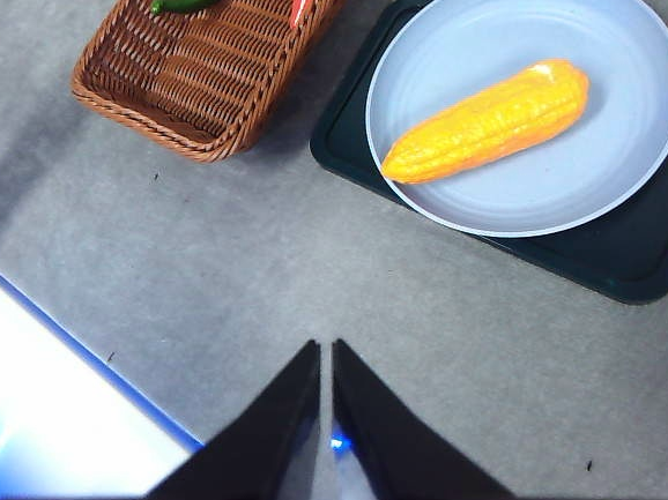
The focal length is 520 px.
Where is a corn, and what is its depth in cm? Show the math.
Pixel: (487, 124)
Edges: (389, 178), (587, 78)
Apparent size = √((587 - 389)² + (178 - 78)²) = 222 px
Real size ≈ 13.5 cm
Depth = focal length × real size / apparent size = 520 × 13.5 / 222 = 31.6 cm
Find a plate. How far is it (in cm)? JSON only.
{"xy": [638, 162], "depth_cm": 31.7}
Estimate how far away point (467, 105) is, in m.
0.334
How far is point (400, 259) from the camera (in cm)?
36.8
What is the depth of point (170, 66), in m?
0.486
